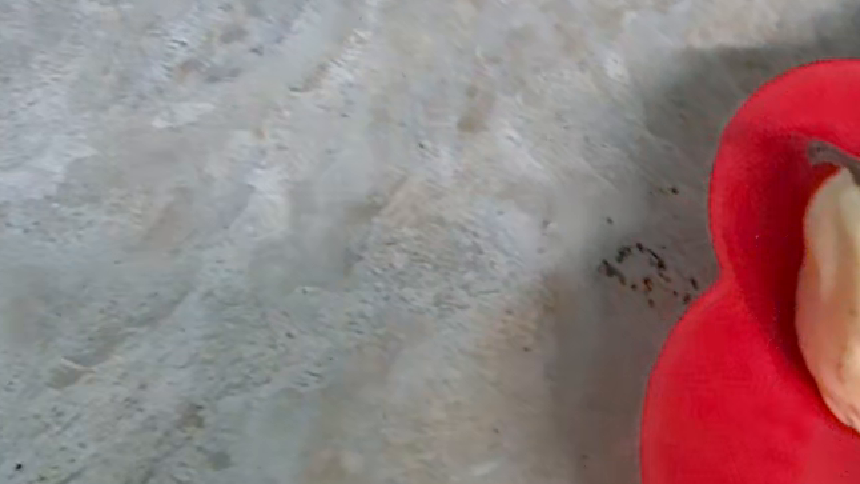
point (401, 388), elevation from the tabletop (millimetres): 0
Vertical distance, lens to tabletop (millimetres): 252
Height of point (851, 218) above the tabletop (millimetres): 71
